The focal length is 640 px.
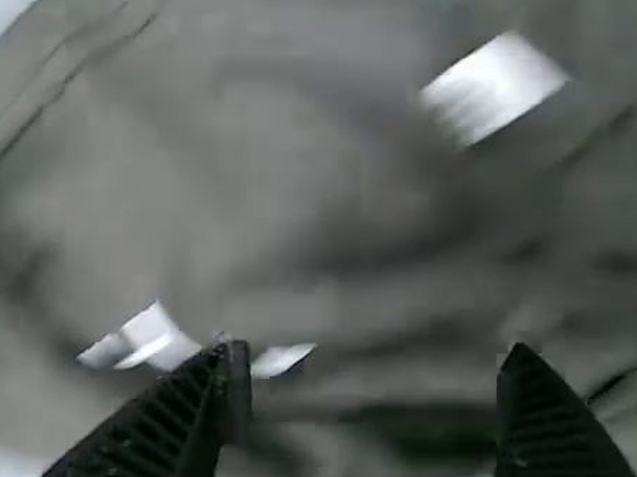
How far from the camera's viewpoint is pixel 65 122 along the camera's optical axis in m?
0.152

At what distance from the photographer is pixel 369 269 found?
0.158m

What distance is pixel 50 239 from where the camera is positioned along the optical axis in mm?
157

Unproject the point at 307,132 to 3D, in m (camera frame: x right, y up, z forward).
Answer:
(-0.003, 0.024, 0.150)

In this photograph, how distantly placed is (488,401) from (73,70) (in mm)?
130

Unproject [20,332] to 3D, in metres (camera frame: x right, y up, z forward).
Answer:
(-0.076, -0.024, 0.160)

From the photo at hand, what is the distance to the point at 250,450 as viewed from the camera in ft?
0.553

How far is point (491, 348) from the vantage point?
0.162 meters

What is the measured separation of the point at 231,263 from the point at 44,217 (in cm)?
4.8

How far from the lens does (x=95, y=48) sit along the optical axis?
0.153 m

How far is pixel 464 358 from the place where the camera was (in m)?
0.163

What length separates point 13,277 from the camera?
159 millimetres

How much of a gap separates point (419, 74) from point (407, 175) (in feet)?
0.075

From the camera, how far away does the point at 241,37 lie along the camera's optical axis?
149mm

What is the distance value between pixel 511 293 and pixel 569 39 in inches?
2.35

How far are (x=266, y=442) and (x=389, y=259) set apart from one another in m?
0.059

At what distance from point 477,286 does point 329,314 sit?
36mm

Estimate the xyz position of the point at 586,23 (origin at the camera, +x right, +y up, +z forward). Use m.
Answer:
(0.061, 0.049, 0.153)
